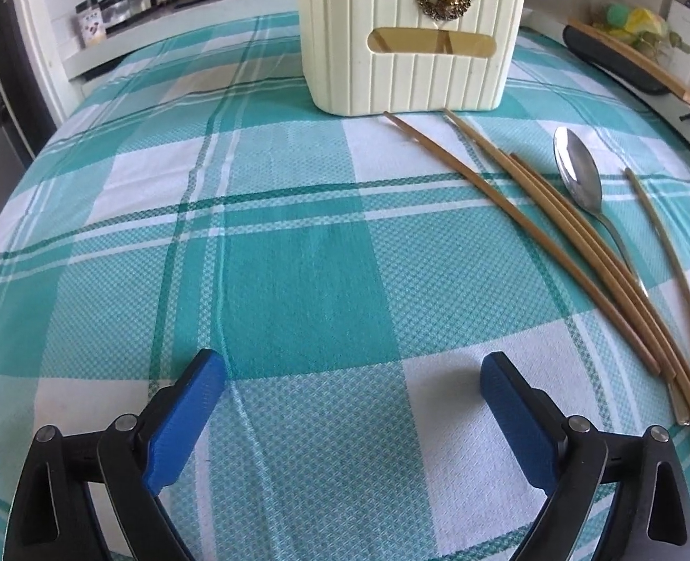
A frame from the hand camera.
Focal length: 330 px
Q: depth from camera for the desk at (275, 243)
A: Estimated at 147 mm.
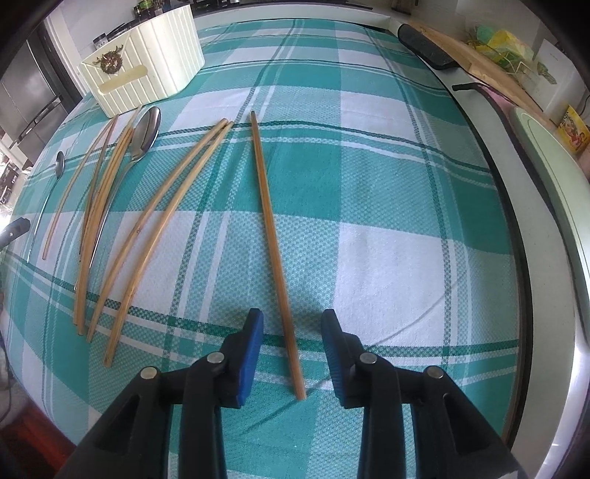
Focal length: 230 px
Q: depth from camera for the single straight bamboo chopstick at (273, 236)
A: Estimated at 143 mm.
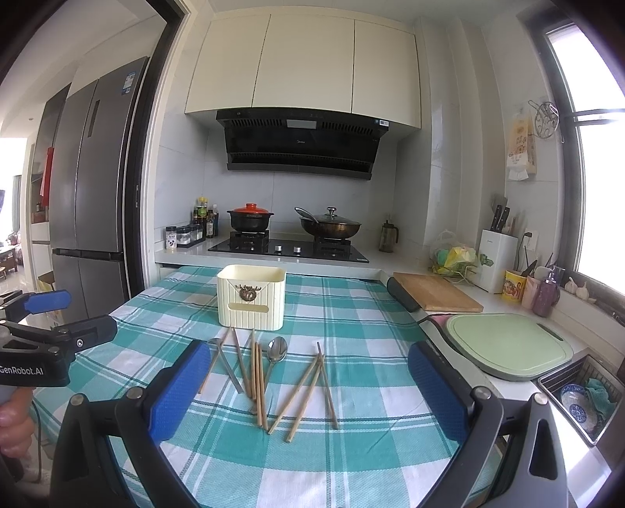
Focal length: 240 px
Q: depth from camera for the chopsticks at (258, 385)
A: Estimated at 368 mm.
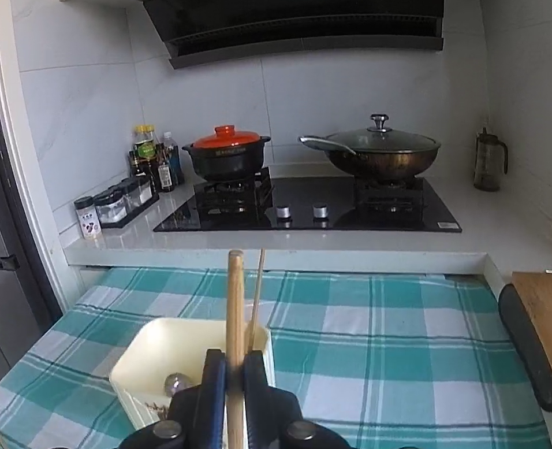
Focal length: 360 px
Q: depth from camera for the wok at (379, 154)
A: Estimated at 781 mm.
